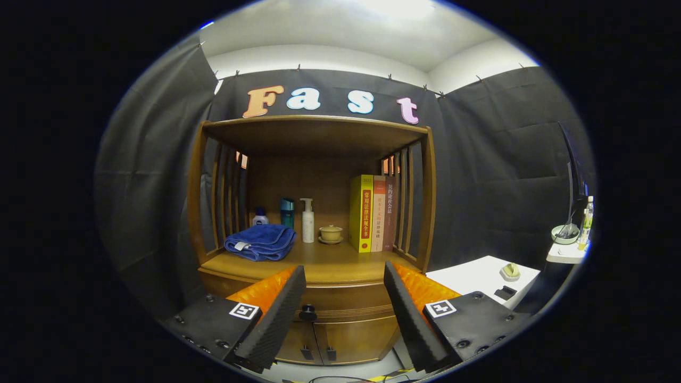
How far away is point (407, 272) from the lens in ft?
0.389

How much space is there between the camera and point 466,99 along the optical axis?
3.154 ft

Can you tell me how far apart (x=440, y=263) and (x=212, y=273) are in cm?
125.1

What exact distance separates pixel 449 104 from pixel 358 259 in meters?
1.573

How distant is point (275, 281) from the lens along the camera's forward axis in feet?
0.354

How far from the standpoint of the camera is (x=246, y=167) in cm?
59.3

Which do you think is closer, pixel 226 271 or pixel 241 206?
pixel 226 271

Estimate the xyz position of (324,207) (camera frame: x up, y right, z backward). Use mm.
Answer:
(-41, -79, -672)

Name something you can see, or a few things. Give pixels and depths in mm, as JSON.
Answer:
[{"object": "saucer", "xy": [331, 242], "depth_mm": 599}, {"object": "wooden cabinet", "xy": [314, 133], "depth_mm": 429}, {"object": "countertop", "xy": [324, 263], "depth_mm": 429}, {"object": "white table", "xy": [479, 274], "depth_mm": 490}, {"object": "dark round knob", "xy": [307, 312], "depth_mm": 293}, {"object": "folded blue towel", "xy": [260, 242], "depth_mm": 415}]

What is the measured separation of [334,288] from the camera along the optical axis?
12.41 inches

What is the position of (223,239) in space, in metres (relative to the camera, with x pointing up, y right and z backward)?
(-0.140, -0.367, -0.418)

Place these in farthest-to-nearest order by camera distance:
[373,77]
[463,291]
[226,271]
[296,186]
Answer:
[373,77], [296,186], [463,291], [226,271]

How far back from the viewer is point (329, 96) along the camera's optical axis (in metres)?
0.961

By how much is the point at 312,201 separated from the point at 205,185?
2.597ft

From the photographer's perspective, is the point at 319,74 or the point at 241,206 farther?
the point at 319,74

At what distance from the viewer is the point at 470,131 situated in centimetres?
100.5

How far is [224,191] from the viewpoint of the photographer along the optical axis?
0.440 meters

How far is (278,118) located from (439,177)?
1048 millimetres
